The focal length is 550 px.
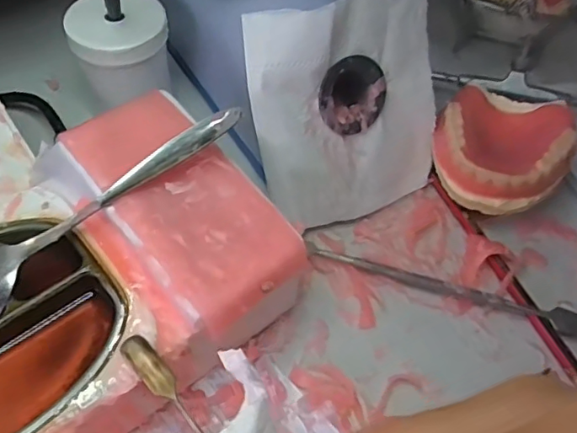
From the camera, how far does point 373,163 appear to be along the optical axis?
1.002 feet

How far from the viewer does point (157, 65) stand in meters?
0.310

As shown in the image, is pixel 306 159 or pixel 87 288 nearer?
pixel 87 288

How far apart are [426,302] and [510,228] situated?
71 mm

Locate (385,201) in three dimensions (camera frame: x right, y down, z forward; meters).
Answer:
(0.054, -0.008, 0.316)

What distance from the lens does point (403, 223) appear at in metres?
0.314

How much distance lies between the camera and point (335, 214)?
11.96 inches

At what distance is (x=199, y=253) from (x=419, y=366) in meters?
0.125

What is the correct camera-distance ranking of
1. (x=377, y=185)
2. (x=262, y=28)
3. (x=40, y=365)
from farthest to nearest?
1. (x=377, y=185)
2. (x=262, y=28)
3. (x=40, y=365)

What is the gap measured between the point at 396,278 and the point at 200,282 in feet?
0.386

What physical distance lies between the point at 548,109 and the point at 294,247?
0.585 ft

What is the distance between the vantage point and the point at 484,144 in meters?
0.303

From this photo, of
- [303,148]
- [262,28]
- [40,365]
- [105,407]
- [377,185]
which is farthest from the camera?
[377,185]

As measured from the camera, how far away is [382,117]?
0.297 meters

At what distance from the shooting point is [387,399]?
25.7 centimetres

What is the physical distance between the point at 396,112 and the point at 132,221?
153 millimetres

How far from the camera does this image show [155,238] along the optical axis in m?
0.224

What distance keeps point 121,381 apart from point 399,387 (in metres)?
0.129

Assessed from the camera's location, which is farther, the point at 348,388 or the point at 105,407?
the point at 348,388

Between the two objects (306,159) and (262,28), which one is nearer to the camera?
(262,28)

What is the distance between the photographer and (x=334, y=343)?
275 mm

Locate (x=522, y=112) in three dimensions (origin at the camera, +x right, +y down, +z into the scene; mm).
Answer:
(132, -59, 323)

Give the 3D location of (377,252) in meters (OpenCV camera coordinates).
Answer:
(0.049, 0.020, 0.307)
